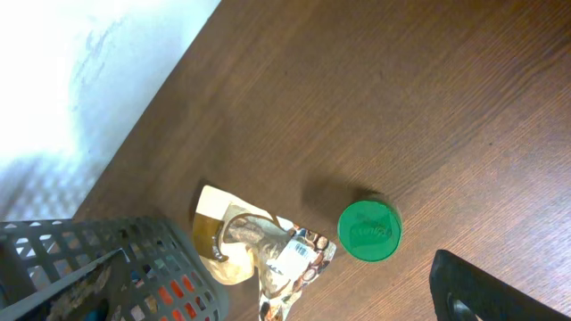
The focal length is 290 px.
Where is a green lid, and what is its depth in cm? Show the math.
Location: (369, 226)
Edges: (338, 230), (401, 230)
Size in the image = 401 − 338 = 63 px
Actual size ≈ 6.5 cm
Depth = focal length × actual size / size in the image = 290 × 6.5 / 63 = 29.9 cm
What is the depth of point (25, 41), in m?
0.333
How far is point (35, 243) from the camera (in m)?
0.298
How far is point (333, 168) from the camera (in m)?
0.403
